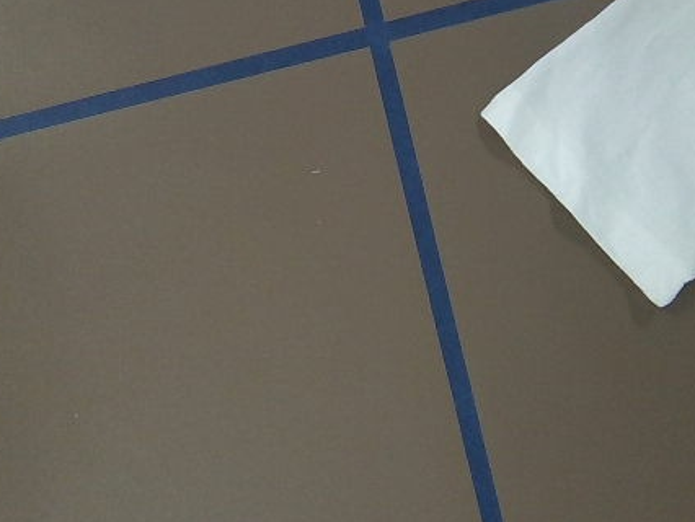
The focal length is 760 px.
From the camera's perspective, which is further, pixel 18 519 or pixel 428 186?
pixel 18 519

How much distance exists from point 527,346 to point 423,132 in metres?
0.117

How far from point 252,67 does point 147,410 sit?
0.596ft

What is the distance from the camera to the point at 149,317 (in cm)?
39.1

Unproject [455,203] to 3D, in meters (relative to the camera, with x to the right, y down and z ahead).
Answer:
(0.054, -0.029, 0.373)

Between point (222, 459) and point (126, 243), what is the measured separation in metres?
0.120

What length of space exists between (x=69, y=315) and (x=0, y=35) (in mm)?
150

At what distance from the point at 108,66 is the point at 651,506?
0.348m

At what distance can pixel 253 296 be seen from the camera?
0.385 meters

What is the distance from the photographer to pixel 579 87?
36.3 centimetres

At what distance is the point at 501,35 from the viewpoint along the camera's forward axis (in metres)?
0.367

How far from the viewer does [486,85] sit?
369mm

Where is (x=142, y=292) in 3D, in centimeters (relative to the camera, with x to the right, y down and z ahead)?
(-10.4, 1.6, 39.1)

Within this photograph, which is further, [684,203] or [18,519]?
[18,519]

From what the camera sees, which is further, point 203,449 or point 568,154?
point 203,449

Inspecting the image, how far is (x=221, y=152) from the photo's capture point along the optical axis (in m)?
0.384

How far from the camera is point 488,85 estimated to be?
36.9cm

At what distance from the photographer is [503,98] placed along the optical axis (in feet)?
1.199

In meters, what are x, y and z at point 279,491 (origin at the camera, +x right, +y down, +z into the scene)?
(-0.034, 0.115, 0.388)

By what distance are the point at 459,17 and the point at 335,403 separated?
0.202m

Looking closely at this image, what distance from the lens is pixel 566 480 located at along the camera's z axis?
1.226 ft
